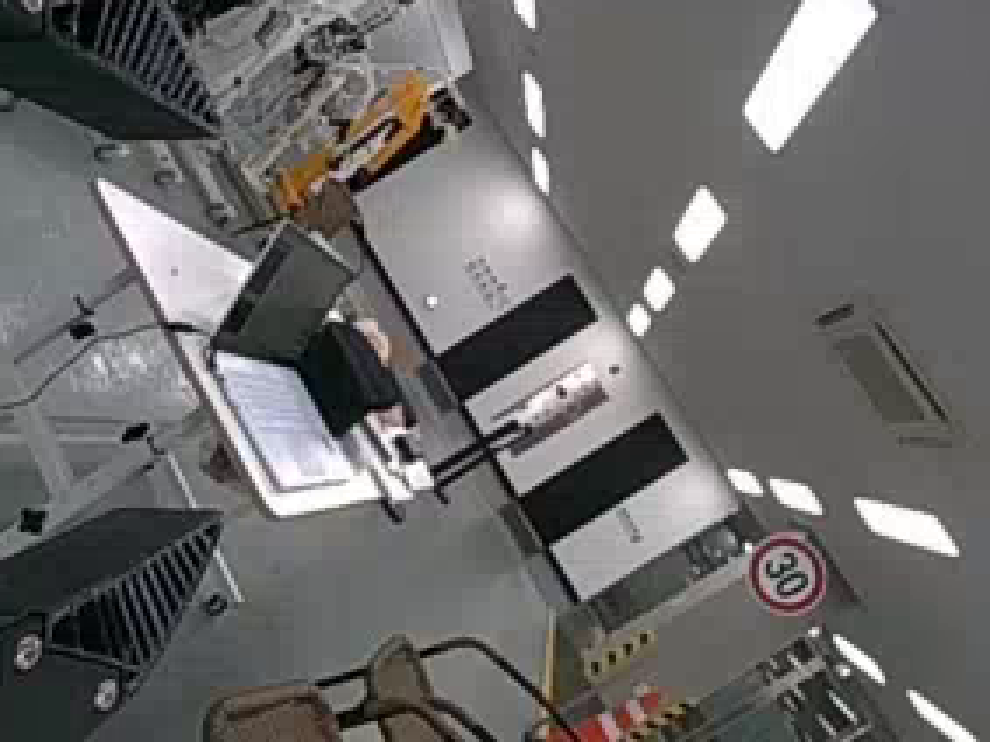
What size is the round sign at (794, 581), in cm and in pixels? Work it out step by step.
Real size ≈ 48.3 cm
Edge pixels: (759, 546), (818, 605)
Apparent size = √((818 - 759)² + (605 - 546)²) = 83 px
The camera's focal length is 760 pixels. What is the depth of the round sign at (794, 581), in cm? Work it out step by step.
Depth = focal length · real size / apparent size = 760 · 48.3 / 83 = 442.3 cm
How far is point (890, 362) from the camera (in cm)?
386.0
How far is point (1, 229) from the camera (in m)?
2.345
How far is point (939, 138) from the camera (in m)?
2.666
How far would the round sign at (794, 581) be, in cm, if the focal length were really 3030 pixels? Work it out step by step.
Depth = focal length · real size / apparent size = 3030 · 48.3 / 83 = 1763.2 cm
